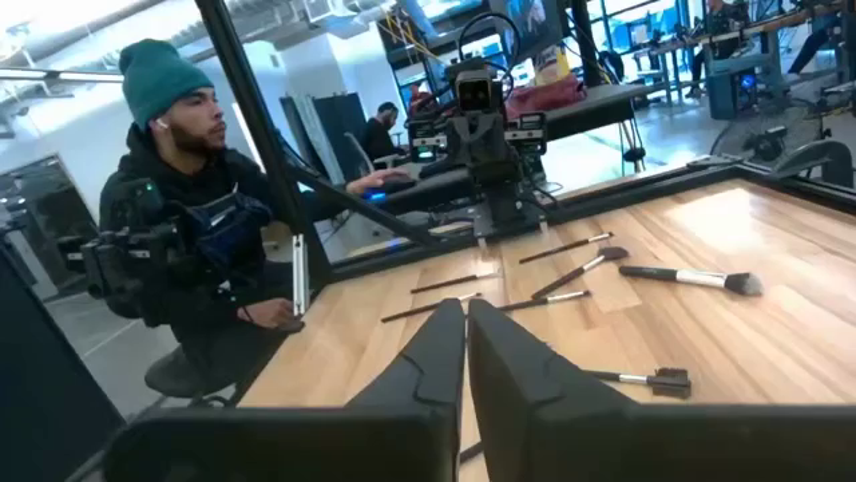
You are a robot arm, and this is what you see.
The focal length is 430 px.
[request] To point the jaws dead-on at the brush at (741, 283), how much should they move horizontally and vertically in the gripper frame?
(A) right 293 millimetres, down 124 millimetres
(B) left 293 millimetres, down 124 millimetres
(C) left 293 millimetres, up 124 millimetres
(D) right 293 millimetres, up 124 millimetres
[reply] A
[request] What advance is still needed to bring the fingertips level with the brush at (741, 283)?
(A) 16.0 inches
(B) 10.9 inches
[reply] B
